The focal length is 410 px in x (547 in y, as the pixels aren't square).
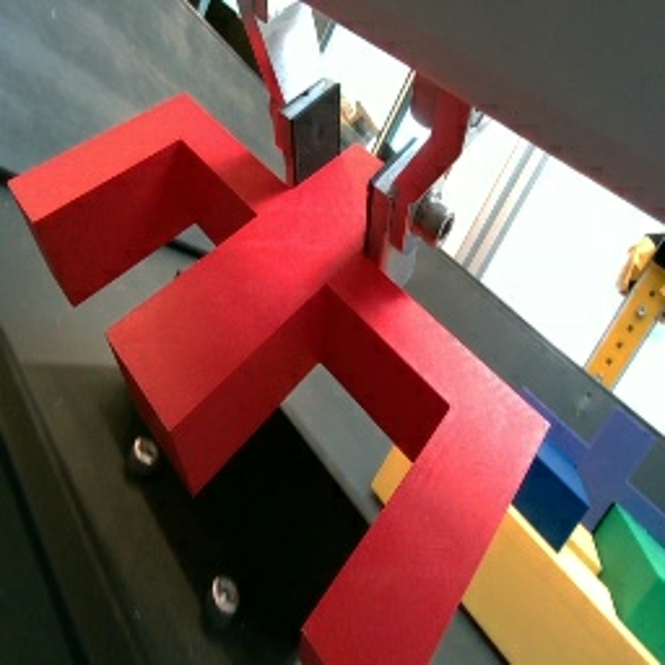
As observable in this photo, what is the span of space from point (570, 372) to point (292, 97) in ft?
1.588

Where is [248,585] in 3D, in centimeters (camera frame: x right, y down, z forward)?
(-2.7, 6.7, 14.3)

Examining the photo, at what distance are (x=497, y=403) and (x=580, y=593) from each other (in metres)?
0.164

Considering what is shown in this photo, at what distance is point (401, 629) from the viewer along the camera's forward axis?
75mm

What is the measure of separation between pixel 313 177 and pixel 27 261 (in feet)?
0.548

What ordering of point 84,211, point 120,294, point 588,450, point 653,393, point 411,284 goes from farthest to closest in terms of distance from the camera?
point 653,393 > point 411,284 > point 588,450 > point 120,294 > point 84,211

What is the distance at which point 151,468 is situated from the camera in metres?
0.148

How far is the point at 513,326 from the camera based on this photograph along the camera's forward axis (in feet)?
1.723

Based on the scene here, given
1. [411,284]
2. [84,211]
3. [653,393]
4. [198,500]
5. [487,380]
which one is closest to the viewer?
[487,380]

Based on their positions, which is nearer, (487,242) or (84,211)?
(84,211)

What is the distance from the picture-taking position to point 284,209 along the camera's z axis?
13.2cm

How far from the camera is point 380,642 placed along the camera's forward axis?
7.4 cm

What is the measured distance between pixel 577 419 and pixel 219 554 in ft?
1.571

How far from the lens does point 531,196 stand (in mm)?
1103

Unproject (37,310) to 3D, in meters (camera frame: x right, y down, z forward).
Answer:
(-0.134, -0.008, 0.187)

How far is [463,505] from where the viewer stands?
88 mm

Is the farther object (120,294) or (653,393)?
(653,393)

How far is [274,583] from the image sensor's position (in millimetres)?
147

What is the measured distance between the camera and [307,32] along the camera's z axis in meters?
0.125

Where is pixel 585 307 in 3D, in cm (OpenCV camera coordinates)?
(66.1, -4.6, 102.0)

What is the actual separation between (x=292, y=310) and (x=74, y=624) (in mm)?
69

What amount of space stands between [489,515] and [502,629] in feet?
0.583

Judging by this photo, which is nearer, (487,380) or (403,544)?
(403,544)
